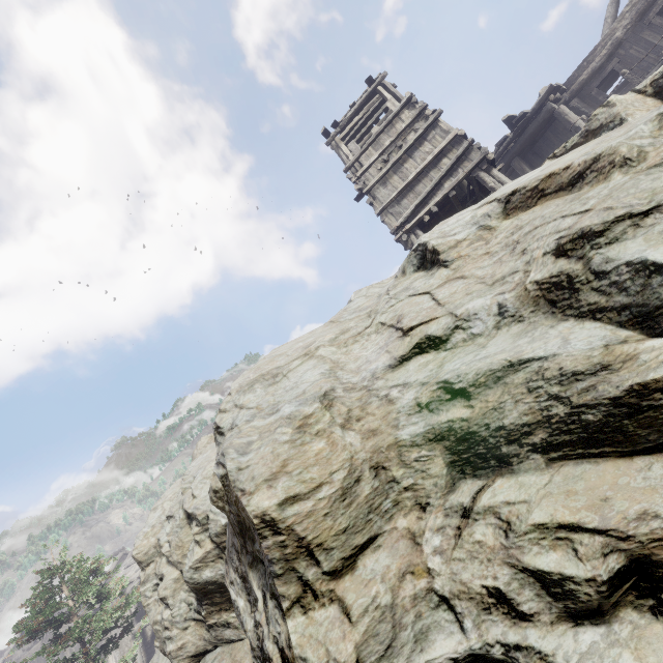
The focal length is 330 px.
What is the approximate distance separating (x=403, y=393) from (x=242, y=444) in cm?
146

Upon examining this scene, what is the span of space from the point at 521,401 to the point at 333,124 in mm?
13858

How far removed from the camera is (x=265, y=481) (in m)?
2.39

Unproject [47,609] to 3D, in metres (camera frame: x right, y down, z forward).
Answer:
(-10.56, 10.33, 12.31)

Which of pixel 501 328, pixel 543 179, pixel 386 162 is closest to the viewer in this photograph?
pixel 501 328

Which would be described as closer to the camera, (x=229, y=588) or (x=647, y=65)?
(x=229, y=588)

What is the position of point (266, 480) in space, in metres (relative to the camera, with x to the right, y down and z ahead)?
(-0.47, 1.07, 2.40)

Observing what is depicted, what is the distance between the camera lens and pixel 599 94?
45.6 ft

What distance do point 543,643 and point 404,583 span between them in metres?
0.78

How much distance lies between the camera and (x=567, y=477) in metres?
2.11

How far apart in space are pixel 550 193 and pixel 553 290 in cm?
140

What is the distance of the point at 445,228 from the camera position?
414cm

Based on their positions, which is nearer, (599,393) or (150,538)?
(599,393)

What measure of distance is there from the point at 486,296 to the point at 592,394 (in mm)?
1142

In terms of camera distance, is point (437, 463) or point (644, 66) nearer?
point (437, 463)

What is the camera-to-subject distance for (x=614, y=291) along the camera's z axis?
2.24 metres

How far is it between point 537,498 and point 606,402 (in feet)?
2.36

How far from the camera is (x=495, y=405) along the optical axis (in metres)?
2.27

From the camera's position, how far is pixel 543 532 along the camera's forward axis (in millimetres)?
1941

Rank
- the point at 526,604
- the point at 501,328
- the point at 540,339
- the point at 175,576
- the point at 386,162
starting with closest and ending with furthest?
the point at 526,604, the point at 540,339, the point at 501,328, the point at 175,576, the point at 386,162

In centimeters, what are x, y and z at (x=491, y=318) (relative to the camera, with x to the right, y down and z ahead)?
(135, -11, 279)

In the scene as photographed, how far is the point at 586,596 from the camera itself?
1766 mm

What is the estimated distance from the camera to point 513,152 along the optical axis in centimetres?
1503
